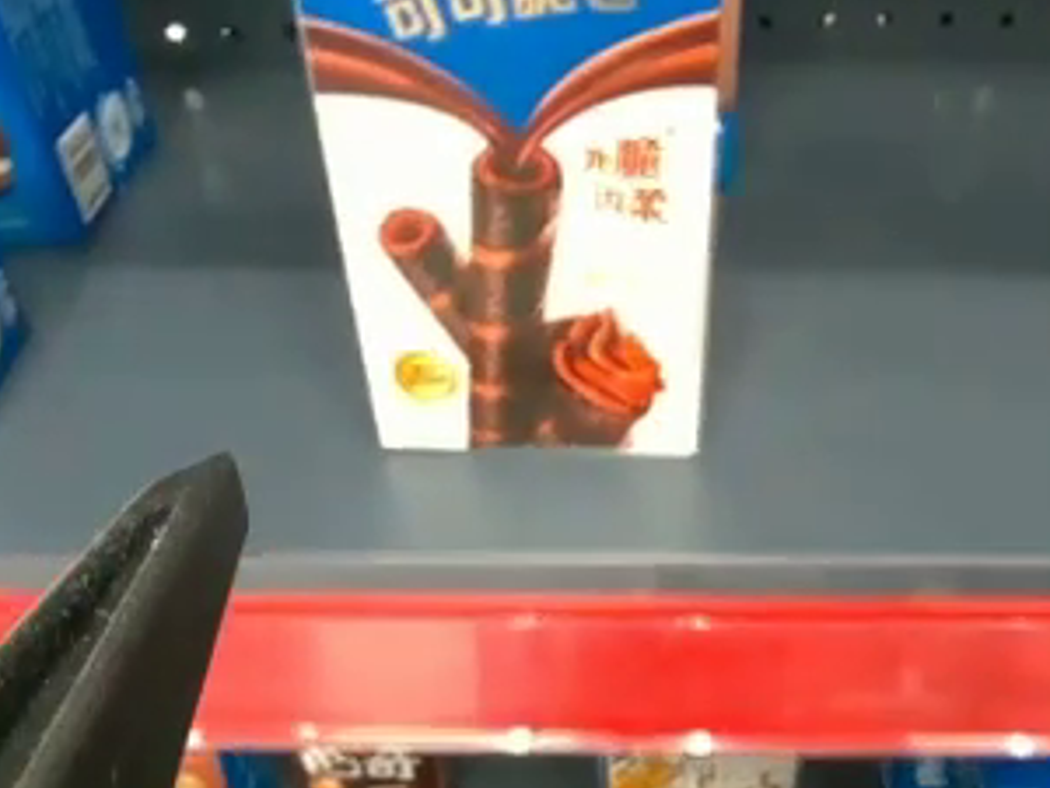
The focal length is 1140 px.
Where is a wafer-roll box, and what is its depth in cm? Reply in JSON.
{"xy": [509, 33], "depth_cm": 21.4}
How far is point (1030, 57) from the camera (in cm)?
41.1
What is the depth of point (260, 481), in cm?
27.8
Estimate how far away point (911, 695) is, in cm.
25.6
